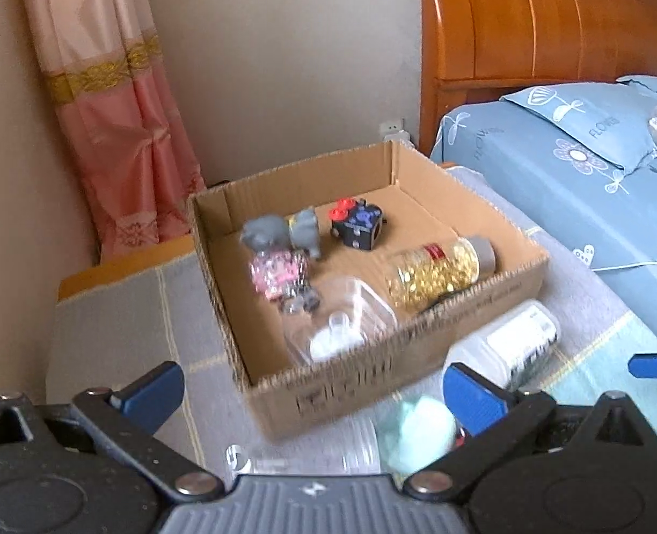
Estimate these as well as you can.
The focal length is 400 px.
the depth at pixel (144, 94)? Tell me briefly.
Roughly 61 cm.
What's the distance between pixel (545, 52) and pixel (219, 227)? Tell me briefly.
117 cm
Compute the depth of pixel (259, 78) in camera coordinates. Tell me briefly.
Somewhere near 96 cm.
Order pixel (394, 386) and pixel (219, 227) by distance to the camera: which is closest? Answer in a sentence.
That's pixel (394, 386).
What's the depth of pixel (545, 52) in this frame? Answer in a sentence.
It's about 99 cm away.
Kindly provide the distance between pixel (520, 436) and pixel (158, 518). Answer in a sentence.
That's roughly 7 cm.
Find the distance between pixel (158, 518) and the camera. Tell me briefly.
5 cm or so.
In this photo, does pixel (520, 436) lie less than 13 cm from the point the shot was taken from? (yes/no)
yes
